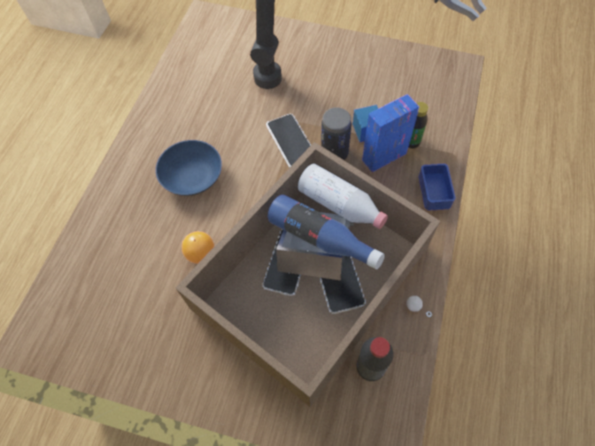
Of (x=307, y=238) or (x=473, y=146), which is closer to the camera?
(x=307, y=238)

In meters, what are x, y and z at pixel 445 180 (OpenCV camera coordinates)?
(0.329, -0.093, 1.107)

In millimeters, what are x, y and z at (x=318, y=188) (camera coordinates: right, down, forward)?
(41, -68, 982)

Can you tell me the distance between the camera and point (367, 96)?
124.1cm

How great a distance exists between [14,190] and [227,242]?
1340 mm

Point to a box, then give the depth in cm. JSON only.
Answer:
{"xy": [389, 132], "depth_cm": 102.7}

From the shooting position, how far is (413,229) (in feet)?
3.289

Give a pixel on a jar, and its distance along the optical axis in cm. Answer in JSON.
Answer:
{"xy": [336, 132], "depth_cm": 104.8}

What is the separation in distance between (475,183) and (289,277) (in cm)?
111.5

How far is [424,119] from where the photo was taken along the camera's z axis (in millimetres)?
1081

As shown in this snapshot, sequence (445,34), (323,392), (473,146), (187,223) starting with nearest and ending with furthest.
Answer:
(323,392), (187,223), (473,146), (445,34)

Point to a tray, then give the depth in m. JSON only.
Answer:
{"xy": [436, 187], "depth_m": 1.109}

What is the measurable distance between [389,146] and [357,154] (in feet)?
0.332

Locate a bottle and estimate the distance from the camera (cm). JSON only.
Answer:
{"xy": [320, 231], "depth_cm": 90.1}

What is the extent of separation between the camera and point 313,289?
1.006 metres

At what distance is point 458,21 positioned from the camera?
7.403 ft

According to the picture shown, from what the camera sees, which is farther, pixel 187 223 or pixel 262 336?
pixel 187 223

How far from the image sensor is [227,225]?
1085 mm

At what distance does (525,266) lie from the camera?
5.567 feet

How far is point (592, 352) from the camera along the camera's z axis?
1.556 m

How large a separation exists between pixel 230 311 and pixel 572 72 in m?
1.894
